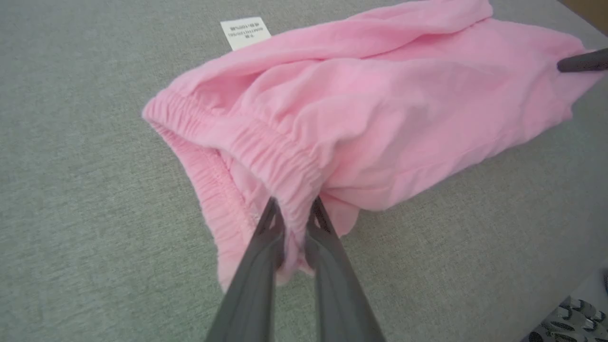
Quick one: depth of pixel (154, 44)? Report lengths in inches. About 7.0 in.
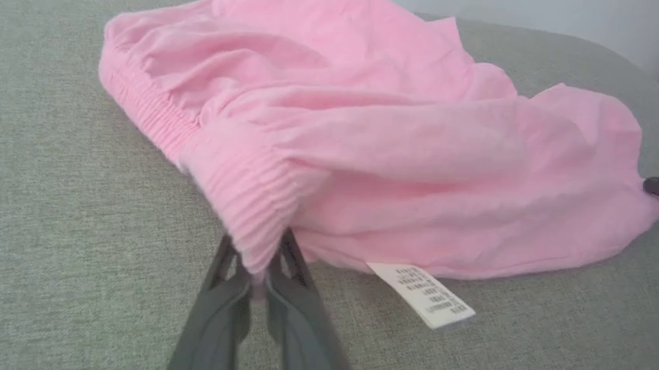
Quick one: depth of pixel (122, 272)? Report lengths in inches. About 5.6 in.
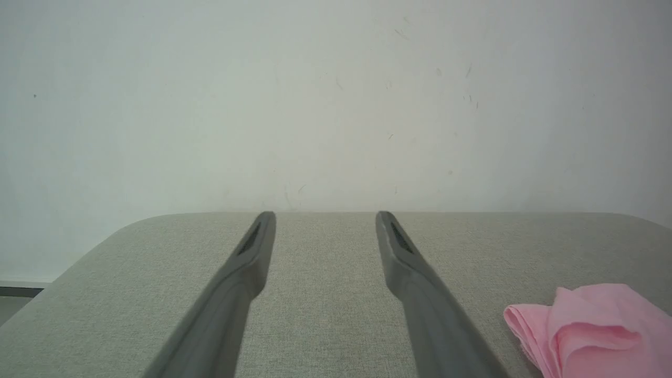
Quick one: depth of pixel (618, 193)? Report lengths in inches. About 25.6 in.
